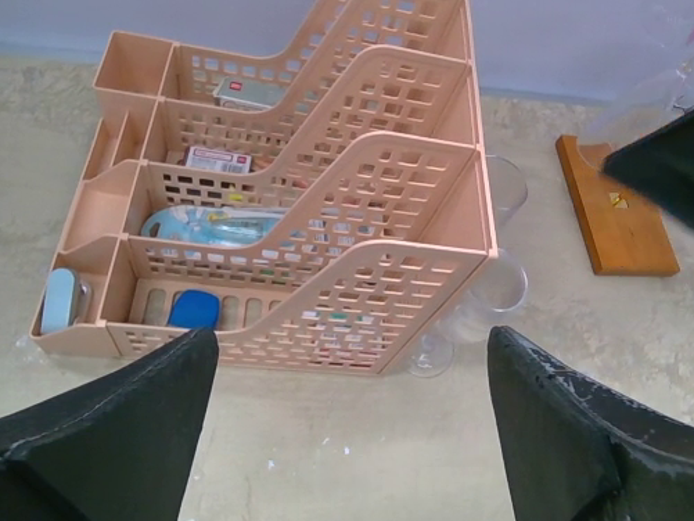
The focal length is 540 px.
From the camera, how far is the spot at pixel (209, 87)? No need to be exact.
That's 63 cm.
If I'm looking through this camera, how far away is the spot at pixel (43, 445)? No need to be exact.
Looks like 7 cm.
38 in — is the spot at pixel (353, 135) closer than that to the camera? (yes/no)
yes
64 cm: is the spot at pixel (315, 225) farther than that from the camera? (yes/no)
no
